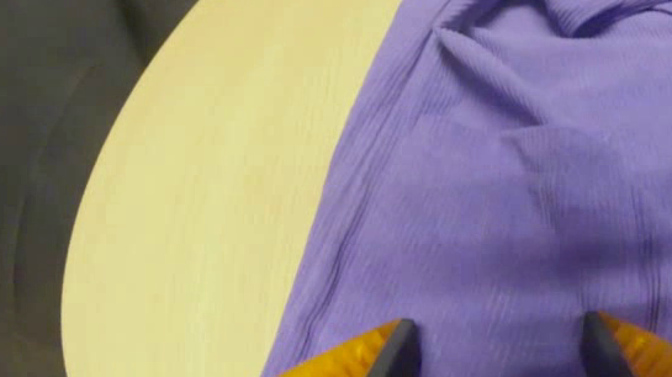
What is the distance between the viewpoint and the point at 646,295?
0.115 meters

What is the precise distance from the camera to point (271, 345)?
0.636 ft

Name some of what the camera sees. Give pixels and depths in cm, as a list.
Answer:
- table (204,143): 30.4 cm

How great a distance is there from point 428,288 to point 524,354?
2.02 inches

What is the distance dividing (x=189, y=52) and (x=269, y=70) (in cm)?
16.8

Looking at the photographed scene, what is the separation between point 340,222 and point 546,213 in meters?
0.097

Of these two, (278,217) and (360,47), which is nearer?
(278,217)

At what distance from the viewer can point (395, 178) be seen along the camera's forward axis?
0.194m

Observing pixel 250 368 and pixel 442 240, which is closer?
pixel 442 240

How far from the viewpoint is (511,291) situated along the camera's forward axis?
0.478ft

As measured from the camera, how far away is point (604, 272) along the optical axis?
12.9 cm

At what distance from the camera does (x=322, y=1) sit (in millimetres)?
349

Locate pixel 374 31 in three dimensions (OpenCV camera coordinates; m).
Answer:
(0.022, -0.138, 0.287)

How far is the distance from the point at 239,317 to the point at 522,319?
15.2 cm

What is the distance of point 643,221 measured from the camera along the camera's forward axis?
12.4cm

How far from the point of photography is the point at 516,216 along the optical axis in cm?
15.6

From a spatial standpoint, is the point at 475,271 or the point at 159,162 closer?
the point at 475,271

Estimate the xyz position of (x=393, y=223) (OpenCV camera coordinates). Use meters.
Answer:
(0.027, 0.018, 0.182)
